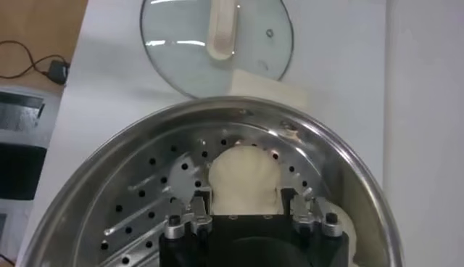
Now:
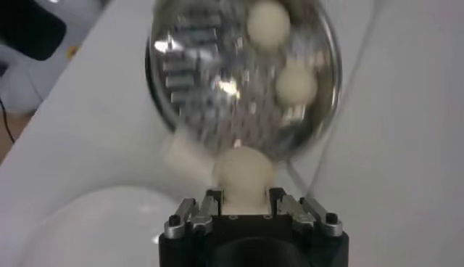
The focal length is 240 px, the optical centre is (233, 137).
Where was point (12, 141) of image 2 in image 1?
out of view
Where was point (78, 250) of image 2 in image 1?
out of view
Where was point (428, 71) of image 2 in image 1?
out of view
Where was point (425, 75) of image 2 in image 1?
out of view
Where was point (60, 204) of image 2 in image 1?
out of view
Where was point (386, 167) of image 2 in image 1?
out of view
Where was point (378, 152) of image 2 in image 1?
out of view
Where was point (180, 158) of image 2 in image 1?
out of view
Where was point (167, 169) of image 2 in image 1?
out of view
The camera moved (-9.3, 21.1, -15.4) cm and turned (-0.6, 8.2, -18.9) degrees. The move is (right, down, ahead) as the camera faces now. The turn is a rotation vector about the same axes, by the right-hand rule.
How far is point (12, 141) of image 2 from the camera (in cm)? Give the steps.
In image 1: out of view, so can't triangulate
Estimated depth: about 94.4 cm
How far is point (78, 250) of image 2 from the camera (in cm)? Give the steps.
In image 1: out of view, so can't triangulate
Estimated depth: about 41.9 cm
